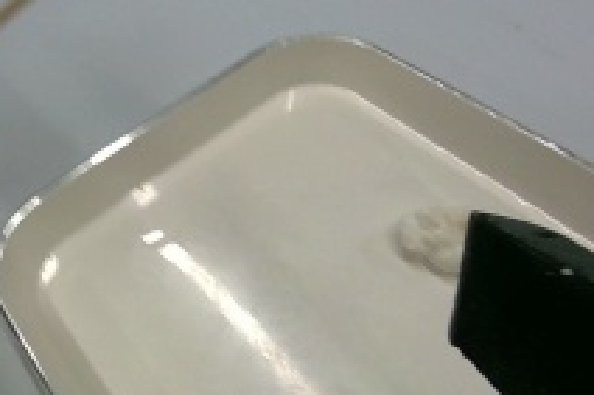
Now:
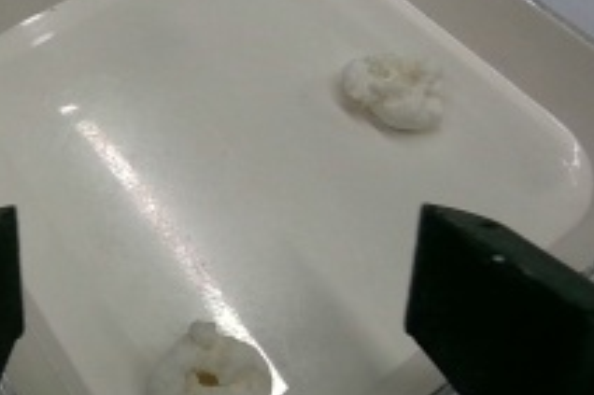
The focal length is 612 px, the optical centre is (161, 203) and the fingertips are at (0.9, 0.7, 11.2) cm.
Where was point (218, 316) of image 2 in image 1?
out of view
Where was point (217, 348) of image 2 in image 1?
out of view
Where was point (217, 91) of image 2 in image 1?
[289, 248]
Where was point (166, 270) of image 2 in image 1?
out of view
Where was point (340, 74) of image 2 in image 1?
[395, 228]
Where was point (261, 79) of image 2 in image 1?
[326, 236]
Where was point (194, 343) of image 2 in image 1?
out of view
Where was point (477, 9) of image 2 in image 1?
[514, 160]
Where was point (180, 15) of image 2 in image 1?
[251, 181]
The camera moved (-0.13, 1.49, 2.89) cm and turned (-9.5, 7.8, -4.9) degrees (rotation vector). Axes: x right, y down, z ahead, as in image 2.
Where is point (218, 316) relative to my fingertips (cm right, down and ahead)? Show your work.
Same point in image 1: out of view, so can't triangulate
Depth ≈ 13.1 cm
Right of the camera = (x - centre x) · depth / focal length = (218 - 161) · 13.1 / 612 = 1.2 cm
Down from the camera = (y - centre y) · depth / focal length = (316 - 203) · 13.1 / 612 = 2.4 cm
Offset = (right, down, depth) - fingertips = (1.2, 2.4, 13.1) - (0.9, 0.7, 11.2) = (0.3, 1.7, 1.9) cm
Between the fingers? no
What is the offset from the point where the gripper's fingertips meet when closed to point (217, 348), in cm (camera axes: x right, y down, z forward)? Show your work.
Same point in image 1: out of view, so can't triangulate
Depth ≈ 11.8 cm
Right of the camera = (x - centre x) · depth / focal length = (217 - 161) · 11.8 / 612 = 1.1 cm
Down from the camera = (y - centre y) · depth / focal length = (348 - 203) · 11.8 / 612 = 2.8 cm
Offset = (right, down, depth) - fingertips = (1.1, 2.8, 11.8) - (0.9, 0.7, 11.2) = (0.2, 2.1, 0.6) cm
Between the fingers? no
